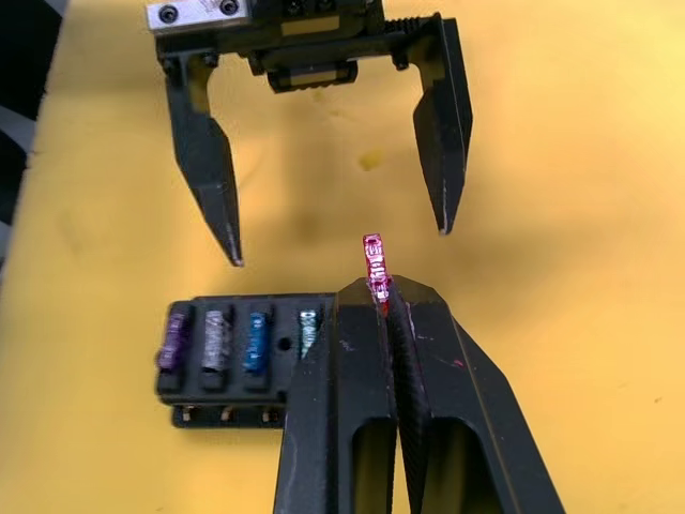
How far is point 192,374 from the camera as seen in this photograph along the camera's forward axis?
14.1 cm

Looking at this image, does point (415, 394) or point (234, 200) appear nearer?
point (415, 394)

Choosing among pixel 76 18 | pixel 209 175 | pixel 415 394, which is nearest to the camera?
pixel 415 394

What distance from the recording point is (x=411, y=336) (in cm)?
7.1

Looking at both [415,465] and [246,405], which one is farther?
[246,405]

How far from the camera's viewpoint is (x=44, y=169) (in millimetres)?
225

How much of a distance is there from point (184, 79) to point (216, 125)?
0.019 metres

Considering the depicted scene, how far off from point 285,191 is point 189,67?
0.069 m

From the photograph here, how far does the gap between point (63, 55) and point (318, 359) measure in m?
0.297

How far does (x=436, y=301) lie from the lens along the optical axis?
7.8 cm

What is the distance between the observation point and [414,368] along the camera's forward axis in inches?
2.63

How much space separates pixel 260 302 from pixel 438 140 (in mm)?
83

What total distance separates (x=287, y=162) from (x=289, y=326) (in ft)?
0.299

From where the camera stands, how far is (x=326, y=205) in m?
0.190

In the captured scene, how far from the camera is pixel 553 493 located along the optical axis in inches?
2.10

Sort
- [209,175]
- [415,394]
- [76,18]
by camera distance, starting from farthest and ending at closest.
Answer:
[76,18] → [209,175] → [415,394]

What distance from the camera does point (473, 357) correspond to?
0.068 metres

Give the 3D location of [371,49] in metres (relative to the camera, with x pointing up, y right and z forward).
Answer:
(0.077, 0.012, 0.154)

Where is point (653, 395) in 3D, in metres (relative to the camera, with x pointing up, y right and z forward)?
(-0.048, 0.109, 0.142)

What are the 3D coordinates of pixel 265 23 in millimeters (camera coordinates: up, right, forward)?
(76, -24, 134)

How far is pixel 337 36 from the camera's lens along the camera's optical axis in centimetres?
14.6

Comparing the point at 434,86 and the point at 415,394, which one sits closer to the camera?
the point at 415,394

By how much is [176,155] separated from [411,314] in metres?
0.103
